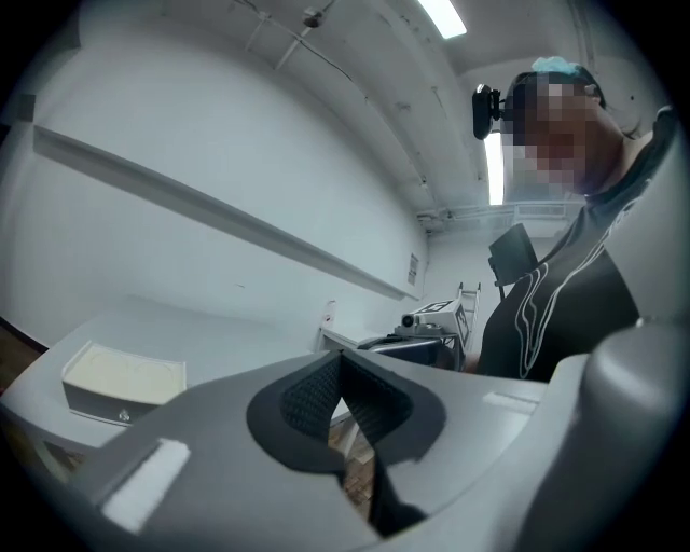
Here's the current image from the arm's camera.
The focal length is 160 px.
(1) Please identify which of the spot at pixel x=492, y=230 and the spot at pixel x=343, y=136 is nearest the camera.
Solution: the spot at pixel x=343, y=136
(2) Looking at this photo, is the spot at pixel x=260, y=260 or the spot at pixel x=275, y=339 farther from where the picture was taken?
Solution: the spot at pixel x=260, y=260
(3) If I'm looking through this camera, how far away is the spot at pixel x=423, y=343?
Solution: 14.2 cm
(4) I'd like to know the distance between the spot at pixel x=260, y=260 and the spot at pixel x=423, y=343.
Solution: 124.8 cm
